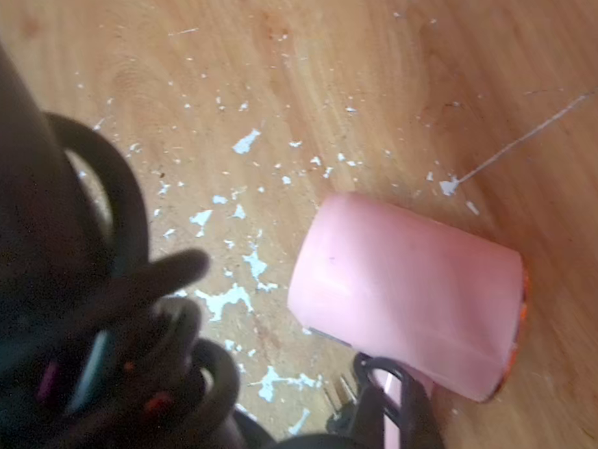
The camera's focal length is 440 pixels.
the pink hair dryer located at (405,299) z-depth (centimeters)	20.7
distance point (469,260) to the pink hair dryer located at (405,299) (centimeters)	3.7
point (247,260) depth (from camera) (centimeters)	29.5
estimated 3D distance, point (287,199) to point (544,157) (centimeters)	17.9
point (93,41) depth from viewpoint (centimeters)	33.5
range to point (469,260) (centimeters)	20.8
